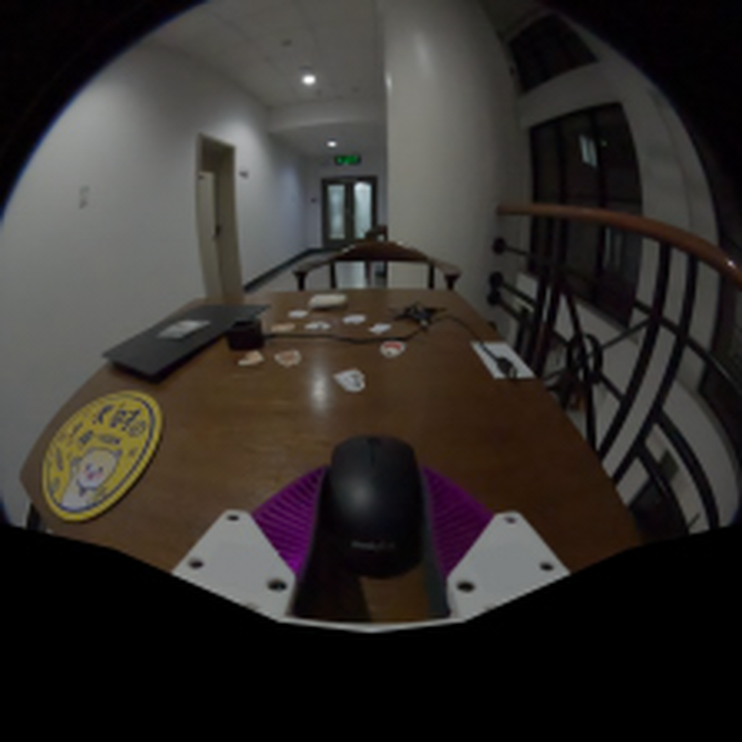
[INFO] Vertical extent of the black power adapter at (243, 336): 0.032m
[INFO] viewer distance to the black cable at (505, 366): 0.339m
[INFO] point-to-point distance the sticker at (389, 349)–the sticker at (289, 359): 0.134m
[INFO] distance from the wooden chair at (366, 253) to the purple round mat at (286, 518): 1.302m
